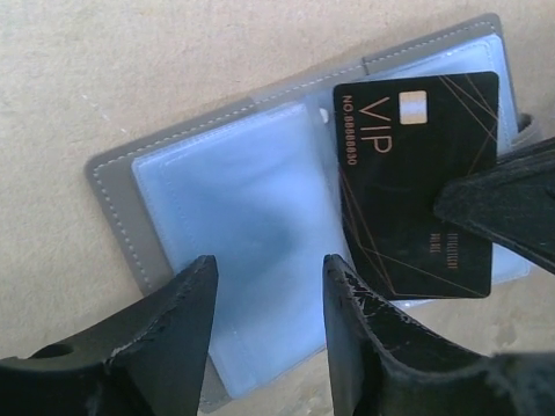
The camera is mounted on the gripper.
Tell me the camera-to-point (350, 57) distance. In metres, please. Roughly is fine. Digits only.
0.16
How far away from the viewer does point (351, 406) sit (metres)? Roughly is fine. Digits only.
0.09
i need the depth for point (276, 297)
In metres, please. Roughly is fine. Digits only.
0.17
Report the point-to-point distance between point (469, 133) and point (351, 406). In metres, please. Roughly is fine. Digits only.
0.10
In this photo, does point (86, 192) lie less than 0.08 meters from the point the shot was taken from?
nope
